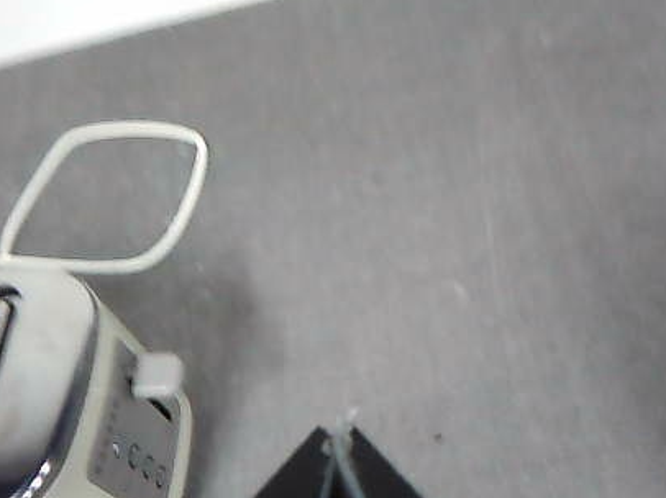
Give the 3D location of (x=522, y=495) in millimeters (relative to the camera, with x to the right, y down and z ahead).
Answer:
(125, 164, 478)

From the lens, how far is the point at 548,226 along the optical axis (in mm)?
586

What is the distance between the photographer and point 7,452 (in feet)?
1.184

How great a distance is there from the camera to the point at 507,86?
67.4cm

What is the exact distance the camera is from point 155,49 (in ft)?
2.585

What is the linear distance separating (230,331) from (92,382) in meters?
0.202

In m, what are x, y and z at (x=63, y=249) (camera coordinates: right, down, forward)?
(-0.238, 0.001, 0.661)

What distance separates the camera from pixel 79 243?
66.3 centimetres

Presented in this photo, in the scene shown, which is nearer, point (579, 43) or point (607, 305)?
point (607, 305)

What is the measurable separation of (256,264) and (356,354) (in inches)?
4.82

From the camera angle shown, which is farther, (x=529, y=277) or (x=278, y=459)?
(x=529, y=277)

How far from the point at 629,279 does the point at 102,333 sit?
0.377m

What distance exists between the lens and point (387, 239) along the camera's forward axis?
0.608m

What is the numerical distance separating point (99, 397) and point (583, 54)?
1.697ft

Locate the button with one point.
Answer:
[158, 374]

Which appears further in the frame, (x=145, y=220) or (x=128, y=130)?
(x=128, y=130)

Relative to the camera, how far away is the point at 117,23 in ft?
2.657

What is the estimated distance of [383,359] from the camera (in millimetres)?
550
